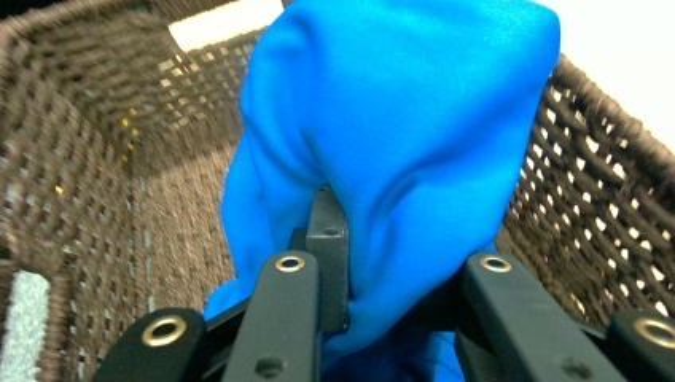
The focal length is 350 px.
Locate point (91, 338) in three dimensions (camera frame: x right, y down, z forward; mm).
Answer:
(-133, 80, 186)

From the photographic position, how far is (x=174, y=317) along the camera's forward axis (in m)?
0.061

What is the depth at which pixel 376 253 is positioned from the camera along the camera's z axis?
0.080 m

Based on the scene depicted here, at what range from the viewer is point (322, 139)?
83 mm

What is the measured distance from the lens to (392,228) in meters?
0.079

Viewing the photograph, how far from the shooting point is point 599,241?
15.5 centimetres

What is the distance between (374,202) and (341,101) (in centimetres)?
2.5

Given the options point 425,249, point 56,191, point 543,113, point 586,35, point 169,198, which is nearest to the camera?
point 425,249

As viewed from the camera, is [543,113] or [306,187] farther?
[543,113]

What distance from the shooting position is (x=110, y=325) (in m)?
0.203

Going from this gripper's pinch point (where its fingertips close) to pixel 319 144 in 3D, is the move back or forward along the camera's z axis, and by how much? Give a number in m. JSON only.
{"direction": "back", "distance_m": 0.029}

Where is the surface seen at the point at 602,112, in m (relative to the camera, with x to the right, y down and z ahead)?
(0.100, -0.030, 0.128)

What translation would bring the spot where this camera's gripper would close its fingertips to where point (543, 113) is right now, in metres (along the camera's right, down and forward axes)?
(0.084, -0.042, 0.045)

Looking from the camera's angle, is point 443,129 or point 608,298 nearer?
point 443,129

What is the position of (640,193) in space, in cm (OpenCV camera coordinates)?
(11.2, 0.1, 12.6)

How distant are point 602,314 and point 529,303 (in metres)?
0.151

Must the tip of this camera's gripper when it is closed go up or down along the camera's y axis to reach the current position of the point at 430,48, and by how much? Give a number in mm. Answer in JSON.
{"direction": "up", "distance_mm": 38}

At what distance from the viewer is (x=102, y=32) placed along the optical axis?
220mm

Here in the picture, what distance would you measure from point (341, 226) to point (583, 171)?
0.128 meters

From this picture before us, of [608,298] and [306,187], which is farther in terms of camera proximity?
[608,298]

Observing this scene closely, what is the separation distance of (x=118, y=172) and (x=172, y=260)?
86mm

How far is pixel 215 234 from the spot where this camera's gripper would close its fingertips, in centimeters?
17.0

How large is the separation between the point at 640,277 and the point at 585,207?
3.4cm

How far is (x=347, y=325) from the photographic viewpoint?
80 mm

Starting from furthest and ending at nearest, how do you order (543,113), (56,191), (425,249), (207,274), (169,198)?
1. (169,198)
2. (207,274)
3. (56,191)
4. (543,113)
5. (425,249)

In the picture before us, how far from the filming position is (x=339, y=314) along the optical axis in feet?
0.255

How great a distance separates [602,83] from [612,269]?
7.82 inches
